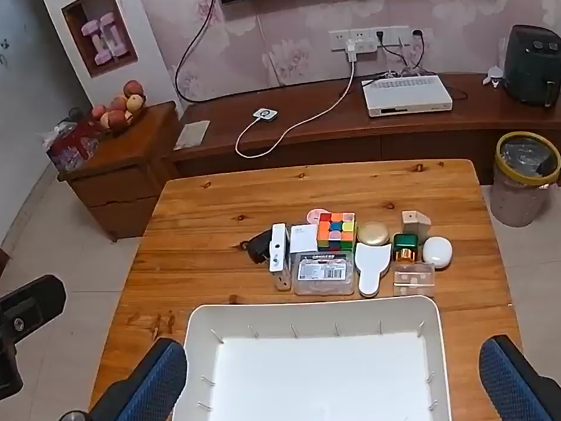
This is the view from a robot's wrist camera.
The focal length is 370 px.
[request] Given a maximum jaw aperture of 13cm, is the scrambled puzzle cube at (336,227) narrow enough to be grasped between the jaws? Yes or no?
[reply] yes
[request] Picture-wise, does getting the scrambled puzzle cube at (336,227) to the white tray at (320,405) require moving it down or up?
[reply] down
